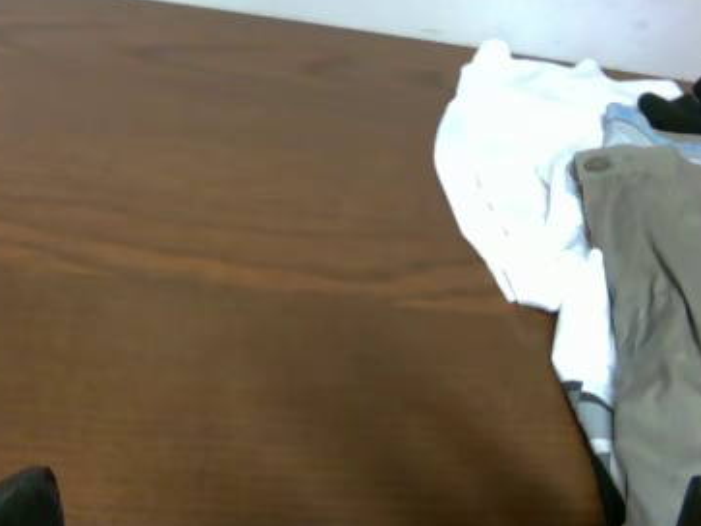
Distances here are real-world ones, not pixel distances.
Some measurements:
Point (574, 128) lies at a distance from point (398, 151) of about 137 millimetres.
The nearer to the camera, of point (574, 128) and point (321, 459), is point (321, 459).
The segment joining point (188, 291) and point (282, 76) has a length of 243 millimetres.
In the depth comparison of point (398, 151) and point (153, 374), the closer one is point (153, 374).
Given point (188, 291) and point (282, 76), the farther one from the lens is point (282, 76).
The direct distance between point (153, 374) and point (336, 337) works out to 86 millimetres.
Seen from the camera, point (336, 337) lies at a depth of 305 millimetres.
